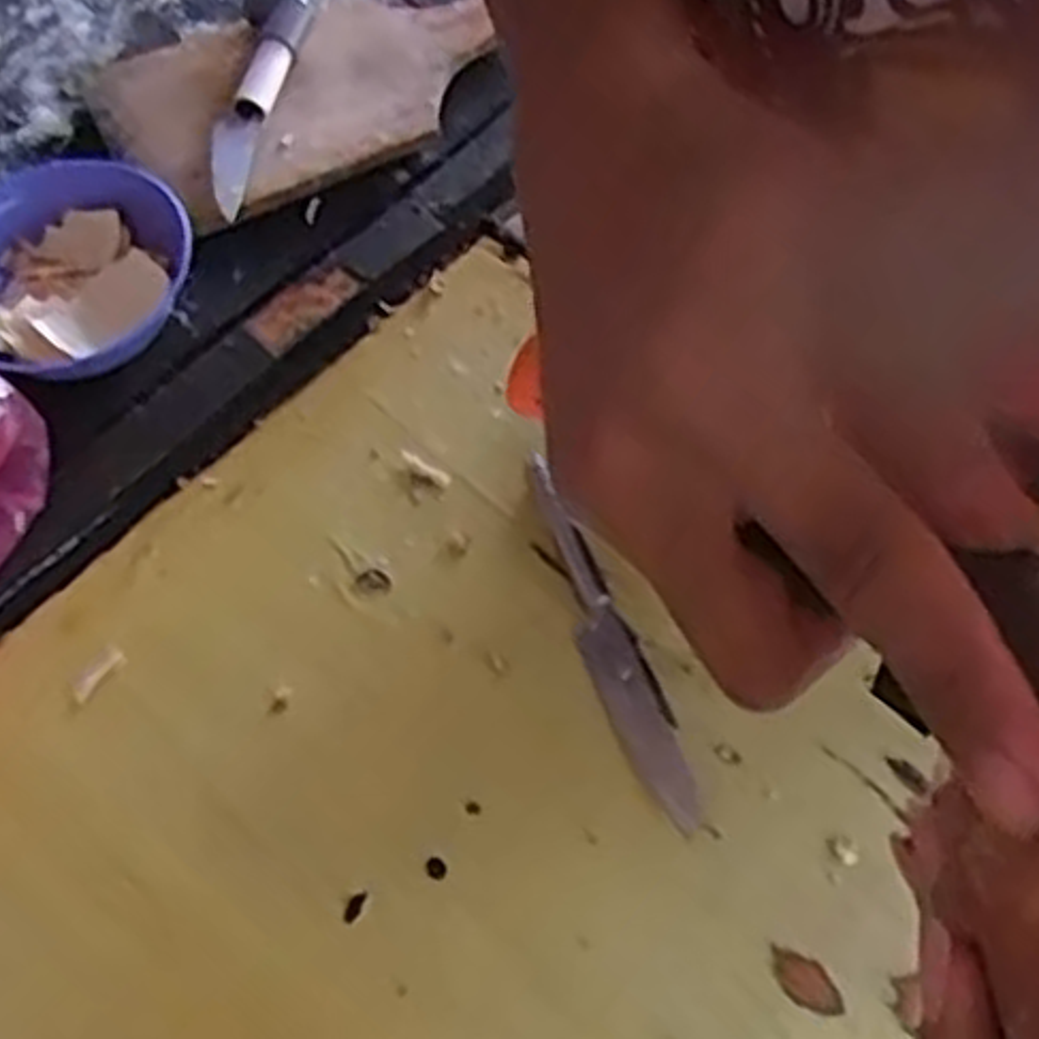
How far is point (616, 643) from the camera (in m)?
0.681
